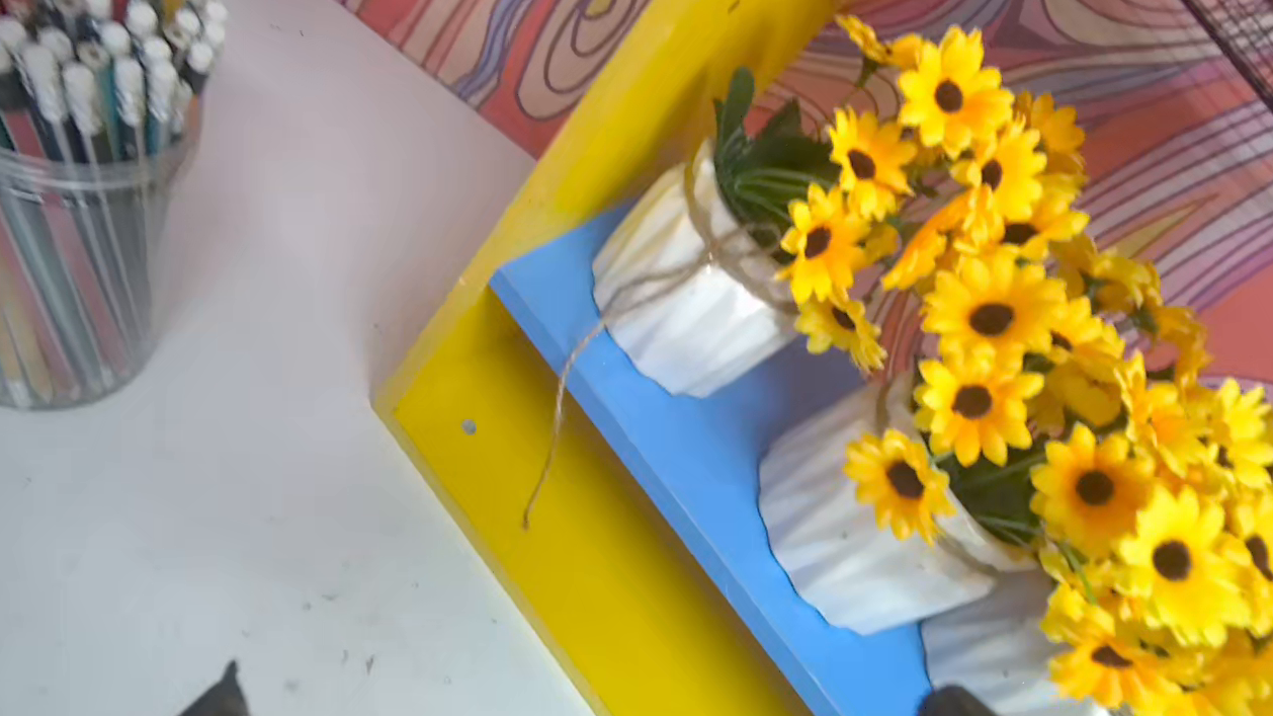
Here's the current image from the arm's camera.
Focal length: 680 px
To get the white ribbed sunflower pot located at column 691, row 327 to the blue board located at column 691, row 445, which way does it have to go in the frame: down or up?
down
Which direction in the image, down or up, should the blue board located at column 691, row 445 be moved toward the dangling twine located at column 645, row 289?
up
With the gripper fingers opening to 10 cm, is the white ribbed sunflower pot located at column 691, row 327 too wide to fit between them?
no
